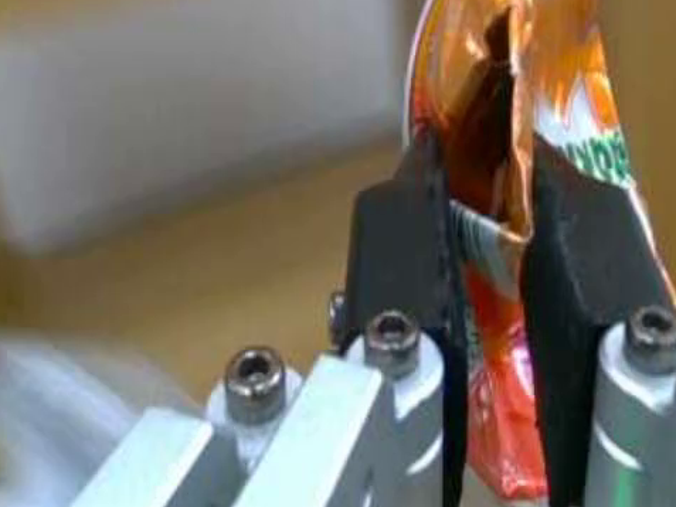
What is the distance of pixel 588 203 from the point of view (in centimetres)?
10.5

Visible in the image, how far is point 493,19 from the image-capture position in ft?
0.377

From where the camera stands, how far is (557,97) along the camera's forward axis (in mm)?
122

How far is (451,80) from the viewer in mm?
122

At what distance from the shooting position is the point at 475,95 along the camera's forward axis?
119 mm

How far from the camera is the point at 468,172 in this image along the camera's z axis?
12.5cm

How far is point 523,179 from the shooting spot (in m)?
0.112

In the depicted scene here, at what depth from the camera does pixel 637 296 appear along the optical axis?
0.090 meters
